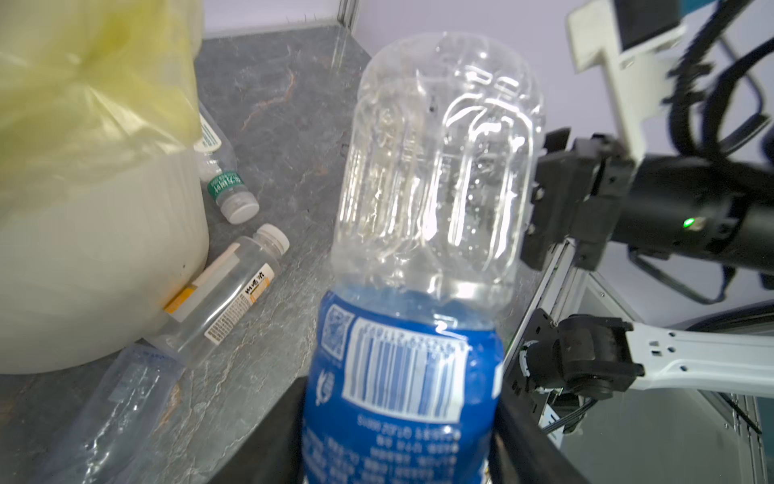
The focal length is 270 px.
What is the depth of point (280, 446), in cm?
6.6
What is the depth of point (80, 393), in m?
0.243
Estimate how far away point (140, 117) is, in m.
0.105
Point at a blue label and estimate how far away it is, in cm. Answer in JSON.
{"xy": [404, 389], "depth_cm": 6.1}
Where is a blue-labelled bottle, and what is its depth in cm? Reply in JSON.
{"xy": [393, 410], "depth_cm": 6.1}
